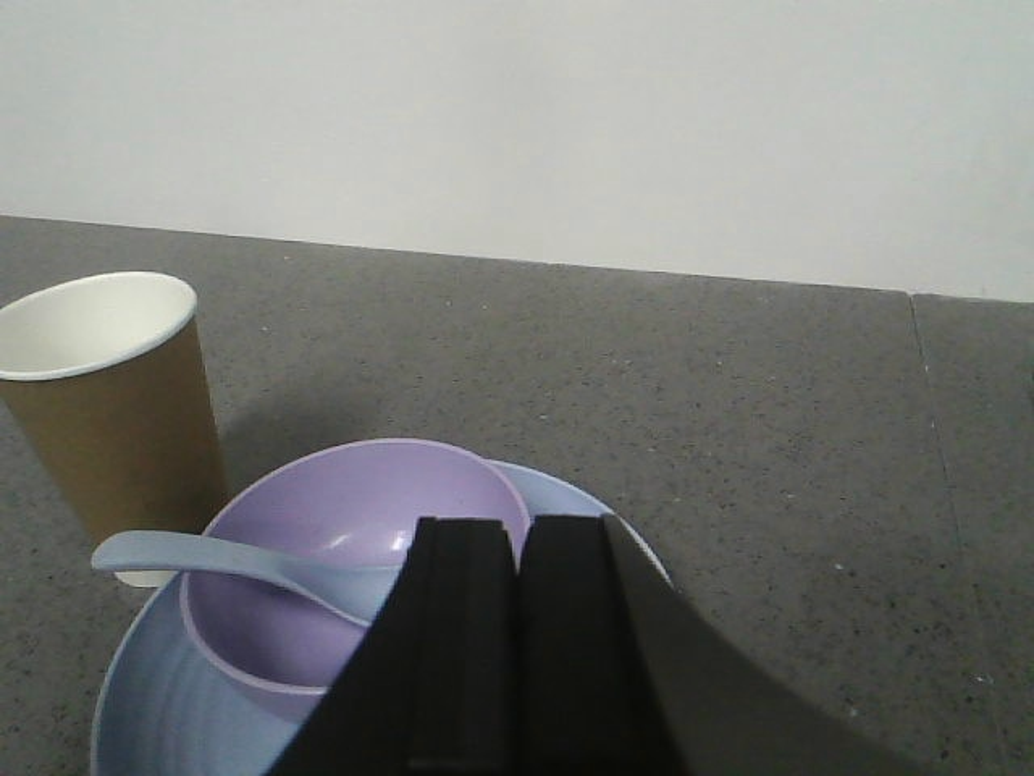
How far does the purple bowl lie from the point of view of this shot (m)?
0.37
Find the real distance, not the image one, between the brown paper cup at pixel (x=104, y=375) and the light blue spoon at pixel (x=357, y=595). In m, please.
0.14
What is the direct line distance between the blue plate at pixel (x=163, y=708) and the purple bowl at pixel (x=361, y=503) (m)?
0.11
